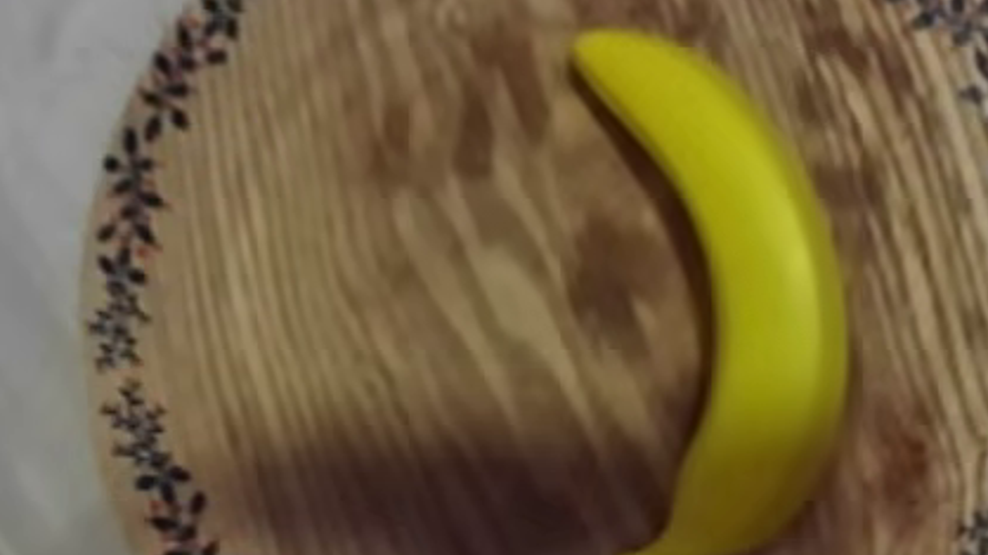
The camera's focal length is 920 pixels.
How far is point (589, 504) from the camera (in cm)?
26.4
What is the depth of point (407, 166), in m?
0.272
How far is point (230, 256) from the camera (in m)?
0.279
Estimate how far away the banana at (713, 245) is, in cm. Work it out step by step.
Physical span: about 14.3 cm
Edges: (697, 55), (740, 552)
Apparent span = sqrt((740 - 697)^2 + (552 - 55)^2) = 499 px
Depth = focal length * physical span / apparent span = 920 * 14.3 / 499 = 26.4 cm
